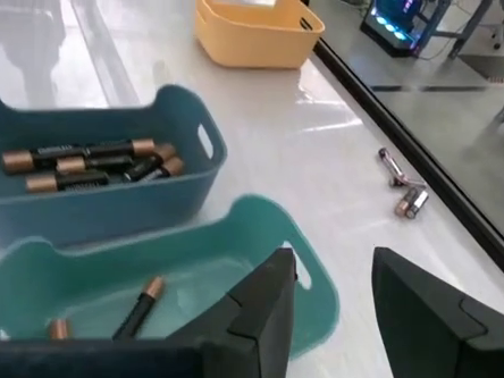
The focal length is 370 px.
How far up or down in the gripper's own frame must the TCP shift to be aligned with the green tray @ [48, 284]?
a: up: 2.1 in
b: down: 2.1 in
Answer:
b
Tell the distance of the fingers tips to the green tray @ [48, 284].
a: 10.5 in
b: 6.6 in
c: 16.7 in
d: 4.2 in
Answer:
b
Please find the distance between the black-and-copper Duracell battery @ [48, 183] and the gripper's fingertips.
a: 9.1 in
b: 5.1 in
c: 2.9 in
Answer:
a
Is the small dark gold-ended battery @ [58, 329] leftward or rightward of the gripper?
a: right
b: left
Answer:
b
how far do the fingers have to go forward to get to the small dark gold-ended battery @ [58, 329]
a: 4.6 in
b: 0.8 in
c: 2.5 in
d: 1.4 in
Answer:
c
